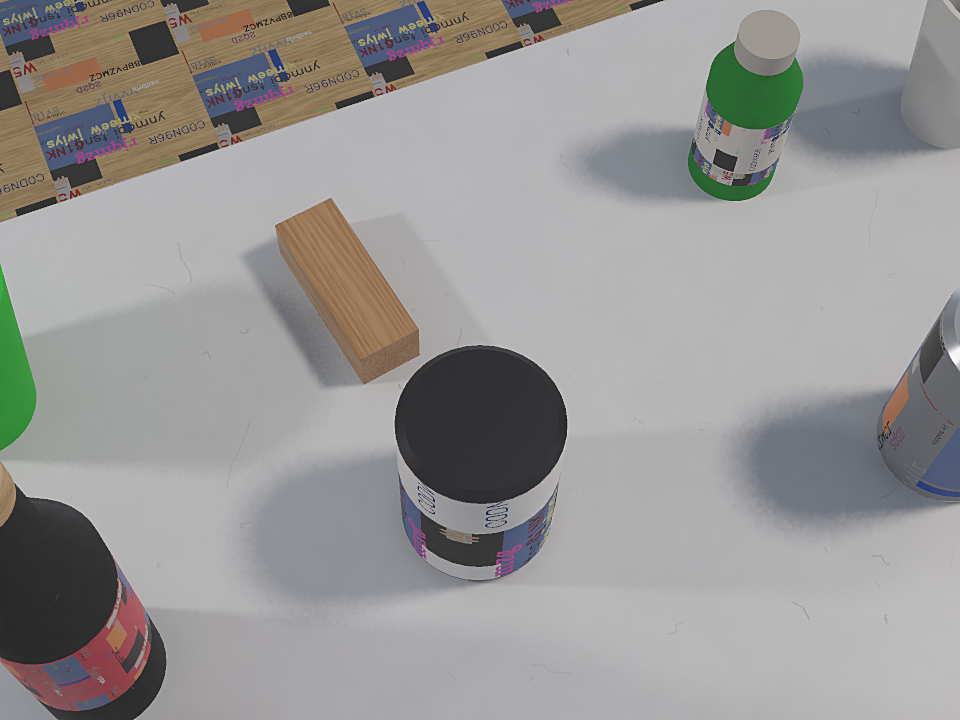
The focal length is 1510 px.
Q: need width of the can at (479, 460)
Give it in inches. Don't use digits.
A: three inches
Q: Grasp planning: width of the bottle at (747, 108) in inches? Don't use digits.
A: two inches
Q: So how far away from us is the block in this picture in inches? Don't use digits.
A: thirty inches
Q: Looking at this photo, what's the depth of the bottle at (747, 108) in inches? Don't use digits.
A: thirty inches
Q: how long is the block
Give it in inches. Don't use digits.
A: four inches
